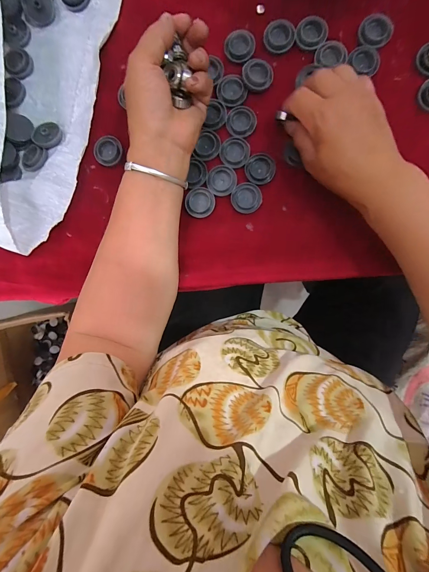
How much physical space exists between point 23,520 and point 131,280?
17.6 cm

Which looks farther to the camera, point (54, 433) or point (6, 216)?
point (6, 216)

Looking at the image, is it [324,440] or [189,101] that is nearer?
[324,440]

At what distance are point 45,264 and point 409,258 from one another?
0.396 metres

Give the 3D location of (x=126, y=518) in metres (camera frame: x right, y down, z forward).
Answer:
(-0.048, 0.127, 0.148)

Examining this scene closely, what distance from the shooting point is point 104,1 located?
1.057 feet

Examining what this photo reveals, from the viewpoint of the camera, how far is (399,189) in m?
0.235

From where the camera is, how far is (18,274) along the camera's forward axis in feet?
1.108

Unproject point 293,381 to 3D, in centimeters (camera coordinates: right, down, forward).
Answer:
(7.4, 9.0, 25.4)

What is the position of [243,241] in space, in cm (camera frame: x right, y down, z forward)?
(3.3, -5.1, 31.2)

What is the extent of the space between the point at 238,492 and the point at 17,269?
13.49 inches

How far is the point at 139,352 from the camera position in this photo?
27.9 cm

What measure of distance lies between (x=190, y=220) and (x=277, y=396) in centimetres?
20.5

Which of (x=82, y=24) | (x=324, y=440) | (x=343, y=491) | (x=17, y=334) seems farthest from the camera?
(x=17, y=334)

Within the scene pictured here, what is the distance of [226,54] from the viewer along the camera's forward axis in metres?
0.308

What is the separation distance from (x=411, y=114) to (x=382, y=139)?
0.104 metres

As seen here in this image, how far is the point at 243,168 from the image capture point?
306 mm

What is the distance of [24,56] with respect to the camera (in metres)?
0.331

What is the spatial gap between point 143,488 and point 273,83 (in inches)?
15.36

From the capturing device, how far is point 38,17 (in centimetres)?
32.5

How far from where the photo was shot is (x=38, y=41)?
330 millimetres

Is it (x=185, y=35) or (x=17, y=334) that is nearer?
(x=185, y=35)

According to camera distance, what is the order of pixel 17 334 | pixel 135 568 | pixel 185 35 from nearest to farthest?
1. pixel 135 568
2. pixel 185 35
3. pixel 17 334
